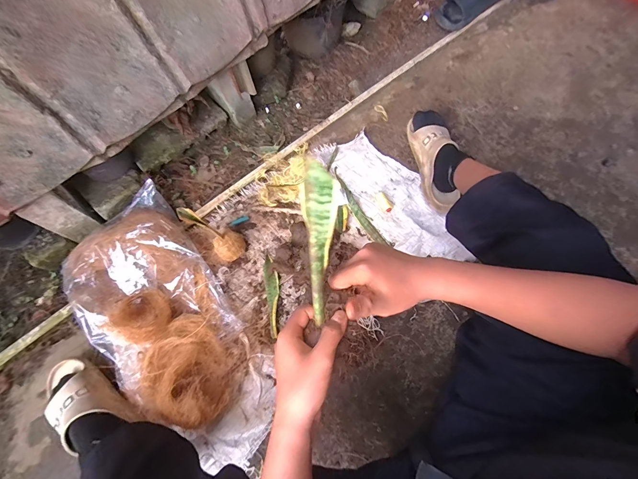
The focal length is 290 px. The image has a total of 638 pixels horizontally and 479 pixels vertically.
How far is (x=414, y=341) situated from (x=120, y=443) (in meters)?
0.575

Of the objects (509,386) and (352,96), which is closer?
(509,386)

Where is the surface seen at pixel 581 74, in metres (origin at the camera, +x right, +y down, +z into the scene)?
(0.883, -0.555, 0.991)

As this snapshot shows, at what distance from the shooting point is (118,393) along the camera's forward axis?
0.650 meters

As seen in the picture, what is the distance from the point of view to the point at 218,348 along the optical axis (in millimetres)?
656

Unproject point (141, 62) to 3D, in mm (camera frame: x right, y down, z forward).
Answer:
(-318, -318, 528)

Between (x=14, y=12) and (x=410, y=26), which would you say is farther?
(x=410, y=26)

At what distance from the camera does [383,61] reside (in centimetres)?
99.9

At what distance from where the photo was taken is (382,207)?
2.628 feet

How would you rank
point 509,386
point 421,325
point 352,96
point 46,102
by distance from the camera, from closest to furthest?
1. point 509,386
2. point 46,102
3. point 421,325
4. point 352,96

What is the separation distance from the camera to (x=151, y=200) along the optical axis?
0.764 m

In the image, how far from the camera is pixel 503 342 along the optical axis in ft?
1.349

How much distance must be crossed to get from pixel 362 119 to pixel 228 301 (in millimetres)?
668

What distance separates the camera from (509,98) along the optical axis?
939 millimetres

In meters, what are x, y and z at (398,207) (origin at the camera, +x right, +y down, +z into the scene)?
(0.215, -0.087, 0.801)

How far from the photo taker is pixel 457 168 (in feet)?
2.295

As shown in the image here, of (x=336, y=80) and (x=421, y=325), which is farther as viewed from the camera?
(x=336, y=80)

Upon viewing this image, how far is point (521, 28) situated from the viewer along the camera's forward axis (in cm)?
103.0

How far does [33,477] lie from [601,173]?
1.570 metres

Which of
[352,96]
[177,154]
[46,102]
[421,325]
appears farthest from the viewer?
[352,96]

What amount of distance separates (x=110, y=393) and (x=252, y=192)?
0.575m

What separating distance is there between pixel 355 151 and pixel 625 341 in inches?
28.21

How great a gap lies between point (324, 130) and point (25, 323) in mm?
950
